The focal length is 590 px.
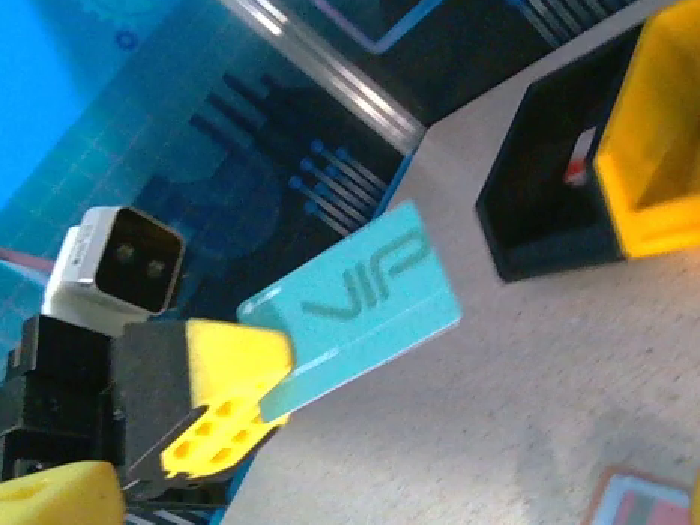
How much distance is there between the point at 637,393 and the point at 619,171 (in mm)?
136

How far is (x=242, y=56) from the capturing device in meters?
0.890

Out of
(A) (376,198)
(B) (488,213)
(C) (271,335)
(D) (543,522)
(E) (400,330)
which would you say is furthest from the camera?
(A) (376,198)

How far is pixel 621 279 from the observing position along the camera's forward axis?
39.5 cm

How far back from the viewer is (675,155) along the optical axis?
15.18 inches

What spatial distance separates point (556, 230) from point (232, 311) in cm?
48.6

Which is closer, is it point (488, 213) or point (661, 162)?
point (661, 162)

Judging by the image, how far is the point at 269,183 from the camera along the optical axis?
879mm

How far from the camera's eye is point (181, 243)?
298mm

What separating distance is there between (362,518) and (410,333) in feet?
1.108

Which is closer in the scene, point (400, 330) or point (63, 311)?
point (400, 330)

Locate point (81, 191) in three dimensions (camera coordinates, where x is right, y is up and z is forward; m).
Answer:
(-0.334, 0.089, 0.761)

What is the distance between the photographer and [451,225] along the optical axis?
0.677 metres

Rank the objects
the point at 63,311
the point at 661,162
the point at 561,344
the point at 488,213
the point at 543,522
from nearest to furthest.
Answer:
1. the point at 63,311
2. the point at 543,522
3. the point at 661,162
4. the point at 561,344
5. the point at 488,213

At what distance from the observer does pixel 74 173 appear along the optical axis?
760mm

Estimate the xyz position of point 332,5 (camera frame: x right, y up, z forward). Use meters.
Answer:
(-0.024, 0.375, 0.864)

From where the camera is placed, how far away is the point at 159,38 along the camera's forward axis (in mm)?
836

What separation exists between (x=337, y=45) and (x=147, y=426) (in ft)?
2.701

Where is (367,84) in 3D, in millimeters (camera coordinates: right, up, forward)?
(29, 285, 950)

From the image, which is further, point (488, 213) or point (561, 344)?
point (488, 213)

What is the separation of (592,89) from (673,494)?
1.092 ft

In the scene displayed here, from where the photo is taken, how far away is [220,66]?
87.1 centimetres

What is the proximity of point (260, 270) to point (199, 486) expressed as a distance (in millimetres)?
615
